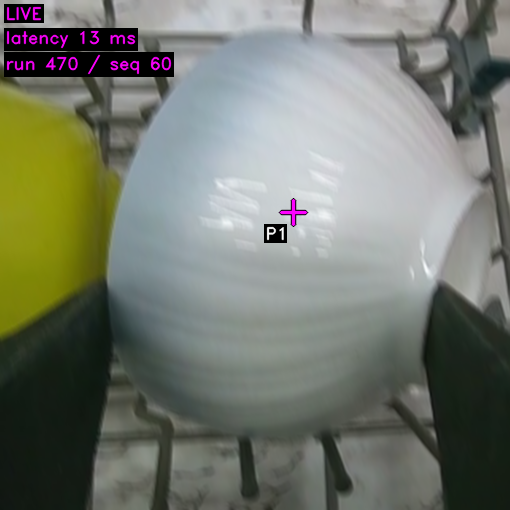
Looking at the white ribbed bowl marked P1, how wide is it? 7.3cm.
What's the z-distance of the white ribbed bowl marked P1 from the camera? 12.9cm.
